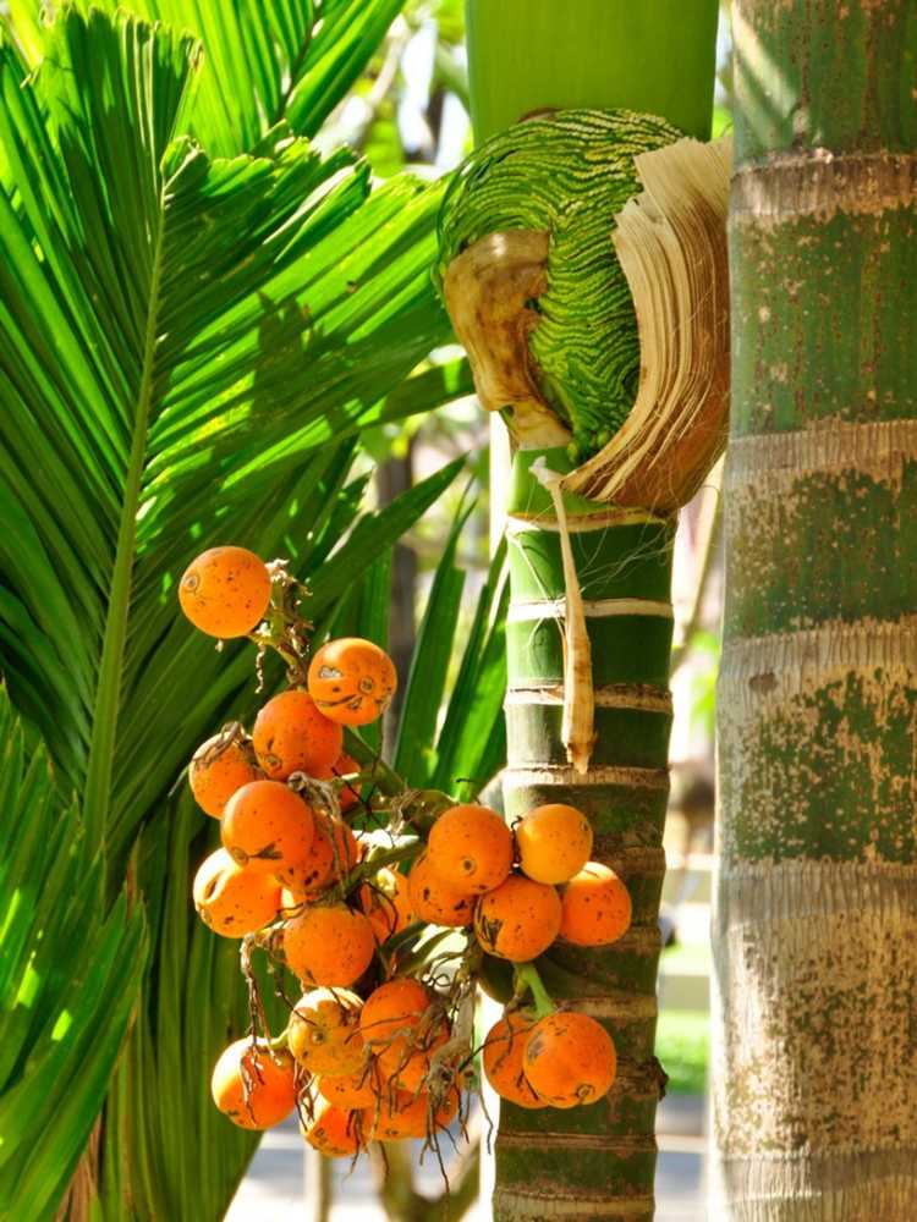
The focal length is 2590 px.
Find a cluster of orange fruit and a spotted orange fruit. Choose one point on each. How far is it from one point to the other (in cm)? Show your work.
Cluster of orange fruit: at (364, 909), depth ~ 135.2 cm
Spotted orange fruit: at (470, 848), depth ~ 127.6 cm
Difference in the image plane ~ 6.7 cm
Depth difference = 135.2 - 127.6 = 7.6 cm
Total distance = sqrt(difference in the image plane**2 + depth difference**2) = sqrt(6.7**2 + 7.6**2) = 10.1 cm
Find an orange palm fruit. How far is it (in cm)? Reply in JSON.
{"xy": [569, 1060], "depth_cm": 126.0}
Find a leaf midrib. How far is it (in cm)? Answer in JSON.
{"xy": [122, 578], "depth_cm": 162.7}
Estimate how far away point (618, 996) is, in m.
1.393
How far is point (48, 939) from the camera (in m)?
1.484
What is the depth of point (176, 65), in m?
1.564
